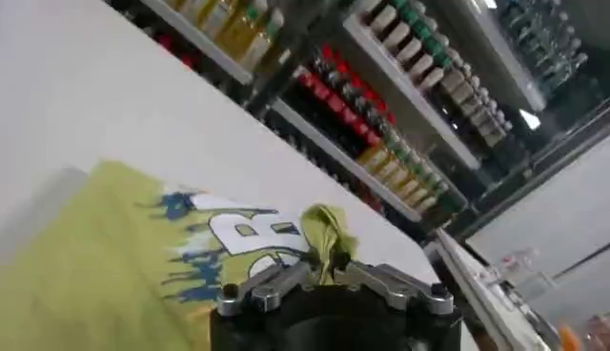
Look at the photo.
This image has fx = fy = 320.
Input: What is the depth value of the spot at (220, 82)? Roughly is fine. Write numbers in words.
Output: One hundred eighteen centimetres
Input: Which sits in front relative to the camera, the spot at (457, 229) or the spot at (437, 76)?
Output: The spot at (437, 76)
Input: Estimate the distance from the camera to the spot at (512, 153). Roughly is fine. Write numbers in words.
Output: One hundred thirty-two centimetres
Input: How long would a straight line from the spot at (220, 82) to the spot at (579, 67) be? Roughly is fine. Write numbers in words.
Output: One hundred forty-four centimetres
